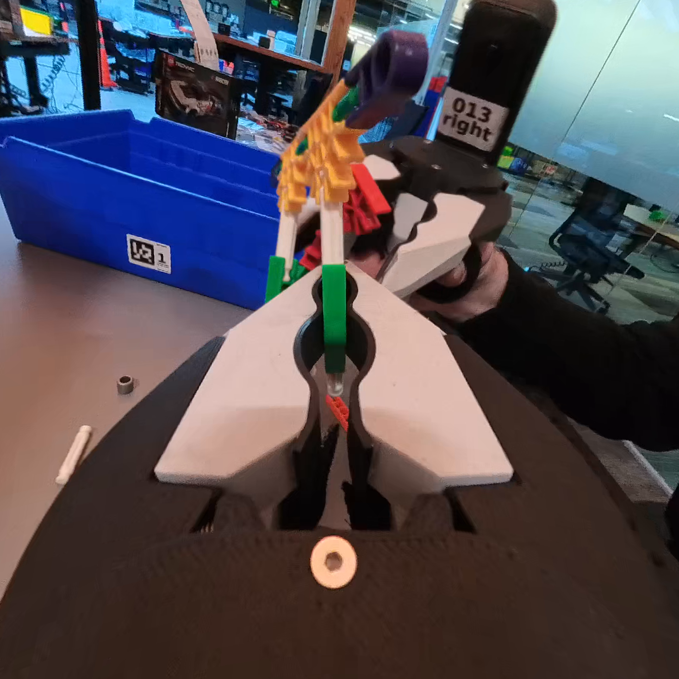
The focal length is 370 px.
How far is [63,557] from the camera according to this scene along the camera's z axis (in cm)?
5.6

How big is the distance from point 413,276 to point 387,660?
0.123m

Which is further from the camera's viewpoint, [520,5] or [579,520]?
[520,5]

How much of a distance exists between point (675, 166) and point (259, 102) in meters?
2.361

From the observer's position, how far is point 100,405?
0.242m

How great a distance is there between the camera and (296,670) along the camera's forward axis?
4.4 centimetres

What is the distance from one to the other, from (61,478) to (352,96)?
0.226m

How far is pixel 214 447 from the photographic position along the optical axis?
0.230 ft

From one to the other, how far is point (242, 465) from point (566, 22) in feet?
12.113

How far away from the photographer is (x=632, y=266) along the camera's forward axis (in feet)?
8.320

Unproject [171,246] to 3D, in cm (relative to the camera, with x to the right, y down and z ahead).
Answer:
(-14.9, -8.5, 32.2)

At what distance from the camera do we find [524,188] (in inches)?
145.27

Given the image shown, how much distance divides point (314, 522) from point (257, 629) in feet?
0.622

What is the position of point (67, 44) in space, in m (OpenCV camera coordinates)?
(-2.136, -2.332, 2.681)

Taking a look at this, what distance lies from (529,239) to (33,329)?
4.280 m

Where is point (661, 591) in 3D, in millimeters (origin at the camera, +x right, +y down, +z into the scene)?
(183, 141, 230)

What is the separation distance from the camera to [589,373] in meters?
0.331

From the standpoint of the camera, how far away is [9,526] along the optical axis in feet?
0.598

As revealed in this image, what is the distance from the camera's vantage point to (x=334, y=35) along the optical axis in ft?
10.267

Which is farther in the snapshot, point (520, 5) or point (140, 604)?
point (520, 5)
